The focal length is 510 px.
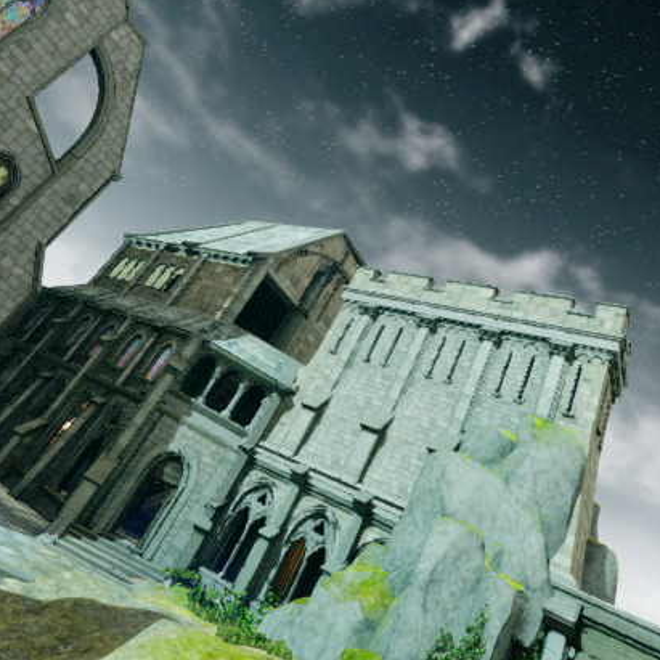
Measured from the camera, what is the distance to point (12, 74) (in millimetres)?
21884

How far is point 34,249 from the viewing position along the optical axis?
2421cm

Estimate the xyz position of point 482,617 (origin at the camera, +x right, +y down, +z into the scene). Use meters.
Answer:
(4.32, 7.84, 15.00)

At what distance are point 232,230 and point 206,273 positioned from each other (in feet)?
24.5

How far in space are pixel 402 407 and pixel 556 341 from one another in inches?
280

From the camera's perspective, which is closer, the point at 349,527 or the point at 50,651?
the point at 50,651

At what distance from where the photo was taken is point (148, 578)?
71.1 ft

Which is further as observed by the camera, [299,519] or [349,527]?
[299,519]

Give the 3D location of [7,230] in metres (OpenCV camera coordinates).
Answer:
(-13.67, -4.42, 23.20)

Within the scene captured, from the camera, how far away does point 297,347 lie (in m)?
31.9

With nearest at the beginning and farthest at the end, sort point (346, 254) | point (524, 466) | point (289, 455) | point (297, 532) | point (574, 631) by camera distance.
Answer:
1. point (574, 631)
2. point (524, 466)
3. point (297, 532)
4. point (289, 455)
5. point (346, 254)

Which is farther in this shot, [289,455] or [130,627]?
[289,455]

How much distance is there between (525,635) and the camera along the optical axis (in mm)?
15369

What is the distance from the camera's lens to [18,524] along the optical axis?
2091 centimetres

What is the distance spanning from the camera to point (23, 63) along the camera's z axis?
22.1 m

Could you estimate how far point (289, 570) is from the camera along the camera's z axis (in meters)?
27.4

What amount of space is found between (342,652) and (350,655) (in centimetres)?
26

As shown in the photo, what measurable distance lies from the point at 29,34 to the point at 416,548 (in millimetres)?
25596

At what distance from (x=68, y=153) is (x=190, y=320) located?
9679mm

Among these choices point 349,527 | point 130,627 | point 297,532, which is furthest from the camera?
point 297,532

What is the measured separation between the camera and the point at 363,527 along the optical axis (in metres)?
20.6

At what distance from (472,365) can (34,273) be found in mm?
19905

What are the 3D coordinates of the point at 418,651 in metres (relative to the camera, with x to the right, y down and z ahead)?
(2.52, 8.62, 15.08)
